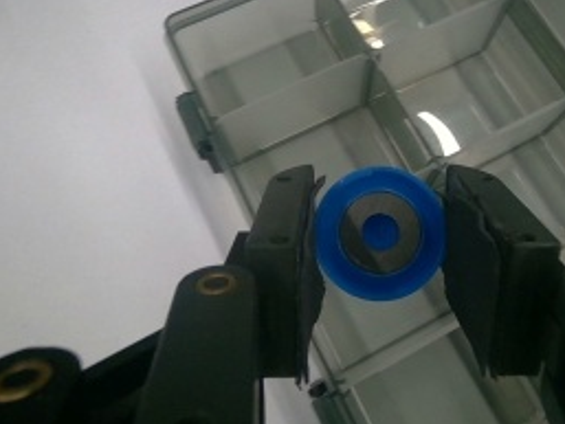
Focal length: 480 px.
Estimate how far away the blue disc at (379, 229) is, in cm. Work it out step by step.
True span ≈ 2.5 cm
Endpoints: (379, 168), (379, 299)
Span in the image = 299 − 168 = 131 px
Distance from the camera = focal length × true span / span in the image = 480 × 2.5 / 131 = 9.2 cm
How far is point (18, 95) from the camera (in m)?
0.213
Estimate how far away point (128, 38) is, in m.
0.223
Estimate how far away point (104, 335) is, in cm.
18.2
